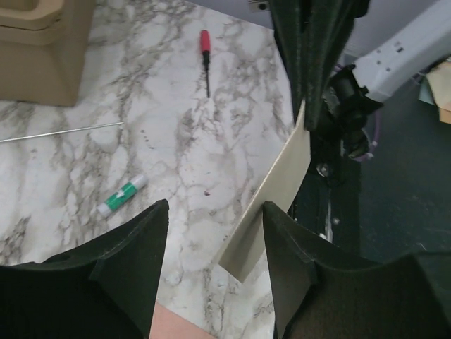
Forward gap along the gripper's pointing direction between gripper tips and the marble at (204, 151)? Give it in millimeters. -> 262
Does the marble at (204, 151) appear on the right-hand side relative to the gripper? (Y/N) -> N
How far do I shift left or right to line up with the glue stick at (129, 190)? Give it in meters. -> left by 0.141
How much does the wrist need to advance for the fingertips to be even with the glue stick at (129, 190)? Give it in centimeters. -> 16.5
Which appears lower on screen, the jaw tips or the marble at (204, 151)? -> the jaw tips
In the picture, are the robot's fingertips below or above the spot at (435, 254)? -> above
